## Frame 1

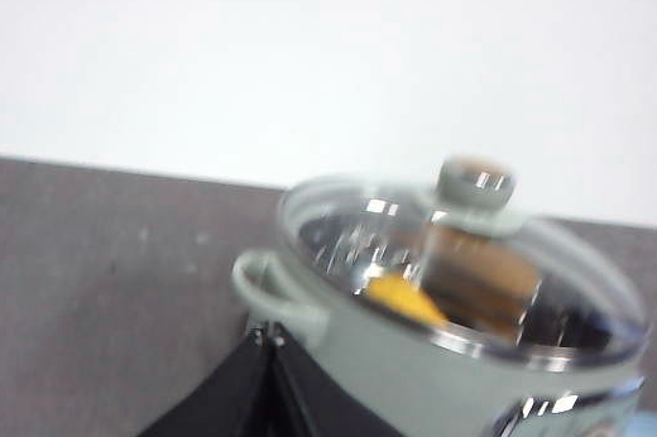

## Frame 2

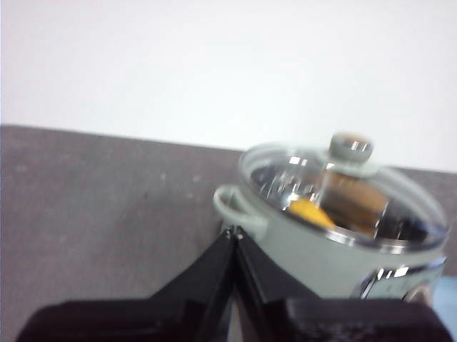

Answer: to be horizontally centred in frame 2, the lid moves left.
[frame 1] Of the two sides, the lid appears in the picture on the right.
